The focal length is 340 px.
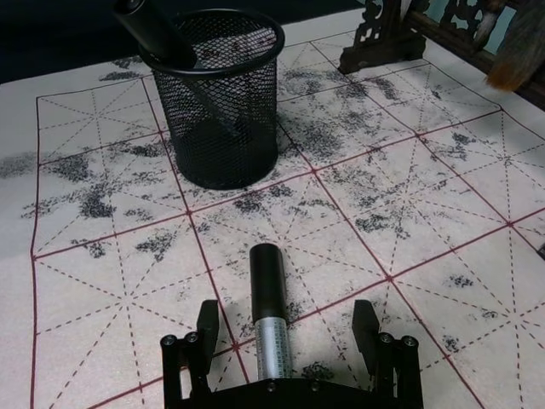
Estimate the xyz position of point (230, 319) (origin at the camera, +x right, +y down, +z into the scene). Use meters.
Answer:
(-0.023, 0.066, 0.190)

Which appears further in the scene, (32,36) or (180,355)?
(32,36)

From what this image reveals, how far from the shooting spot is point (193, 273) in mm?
209

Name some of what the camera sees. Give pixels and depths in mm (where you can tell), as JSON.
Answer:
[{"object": "marker", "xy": [268, 298], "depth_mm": 180}, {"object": "black mesh pen holder", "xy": [226, 128]}]

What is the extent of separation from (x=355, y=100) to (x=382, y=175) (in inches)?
4.05

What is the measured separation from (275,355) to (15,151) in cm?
27.8

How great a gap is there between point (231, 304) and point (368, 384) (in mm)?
84

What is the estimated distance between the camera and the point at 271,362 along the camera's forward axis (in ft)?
0.528

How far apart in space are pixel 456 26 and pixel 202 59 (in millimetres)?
212

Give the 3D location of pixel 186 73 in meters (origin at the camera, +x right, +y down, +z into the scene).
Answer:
(-0.045, -0.070, 0.179)

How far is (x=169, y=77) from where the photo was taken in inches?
7.46

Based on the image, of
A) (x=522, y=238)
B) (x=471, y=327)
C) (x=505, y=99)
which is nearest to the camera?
(x=471, y=327)

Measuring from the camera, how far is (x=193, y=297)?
19.9 centimetres

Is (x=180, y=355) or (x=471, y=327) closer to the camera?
(x=180, y=355)

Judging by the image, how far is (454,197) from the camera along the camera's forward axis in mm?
245

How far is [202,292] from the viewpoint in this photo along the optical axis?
20.1cm

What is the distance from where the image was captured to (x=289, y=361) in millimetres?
165

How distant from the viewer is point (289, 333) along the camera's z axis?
18.5cm
